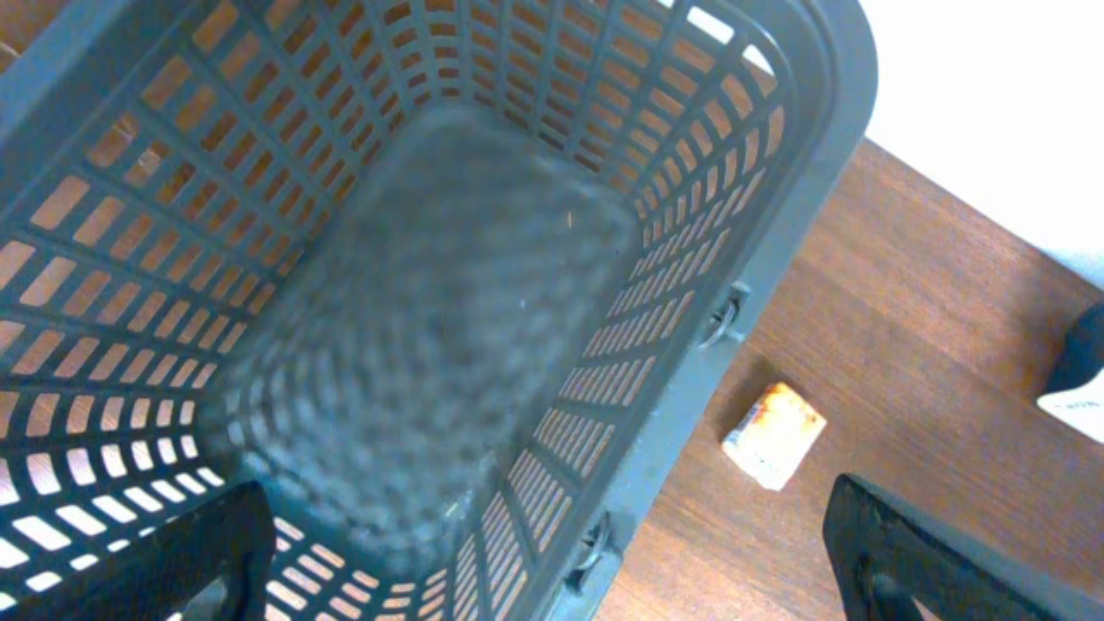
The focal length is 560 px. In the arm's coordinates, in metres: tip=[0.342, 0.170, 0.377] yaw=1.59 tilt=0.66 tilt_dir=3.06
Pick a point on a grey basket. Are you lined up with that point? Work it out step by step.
Grey basket: pixel (219, 126)
Going straight down, the gripper lands at: (515, 443)
Offset right in the image ≈ -0.181 m
Offset up in the image ≈ 0.184 m
Image right, in the arm's axes = (cos(yaw), sin(yaw)) = (cos(1.59), sin(1.59)) = (-0.019, 1.000)
Image up, in the arm's axes = (-sin(yaw), cos(yaw)) = (-1.000, -0.019)
Move = offset right × image right + offset up × image up = -0.181 × (-0.019, 1.000) + 0.184 × (-1.000, -0.019) = (-0.181, -0.184) m
Goal = tip + move = (0.342, 0.170) + (-0.181, -0.184) = (0.161, -0.014) m
Length of the move = √((-0.181)² + (-0.184)²) = 0.258 m
Lined up (within 0.02 m)? 0.258 ≥ 0.02, so no
